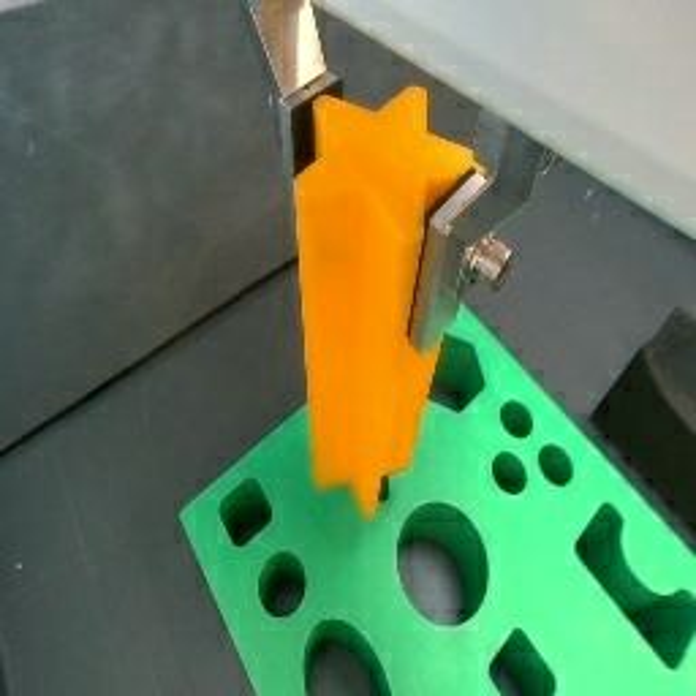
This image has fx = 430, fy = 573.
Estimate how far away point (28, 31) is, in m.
0.30
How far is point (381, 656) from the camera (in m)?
0.22
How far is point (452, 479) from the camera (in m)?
0.27
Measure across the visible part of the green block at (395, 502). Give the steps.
Physical span ≈ 27.6 cm
Opposite edges: (194, 502), (642, 502)
Span in pixels = 642 − 194 = 448 px
